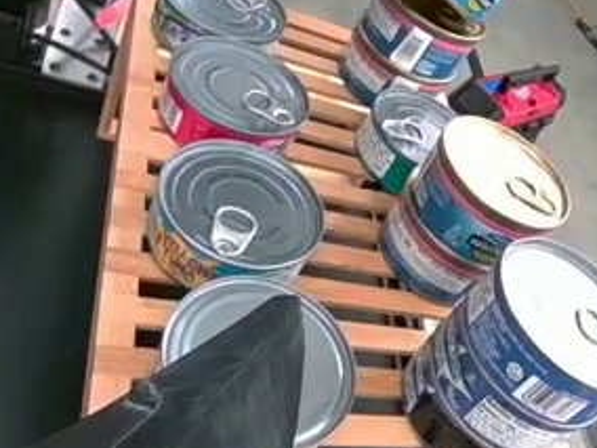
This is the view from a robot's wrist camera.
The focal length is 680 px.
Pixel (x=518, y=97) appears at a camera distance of 2.077 meters.
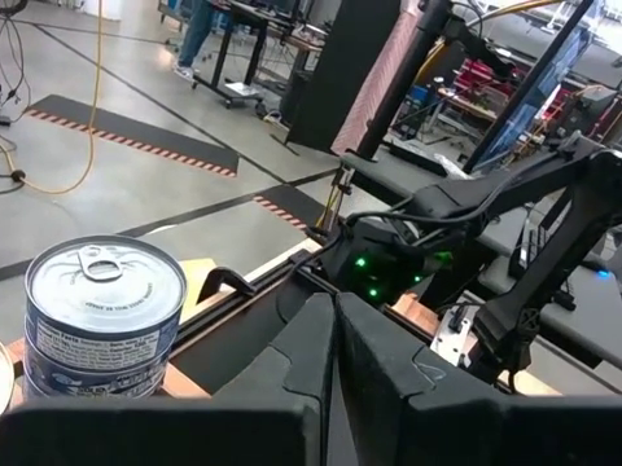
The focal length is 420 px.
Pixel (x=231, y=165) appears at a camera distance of 3.291 meters.
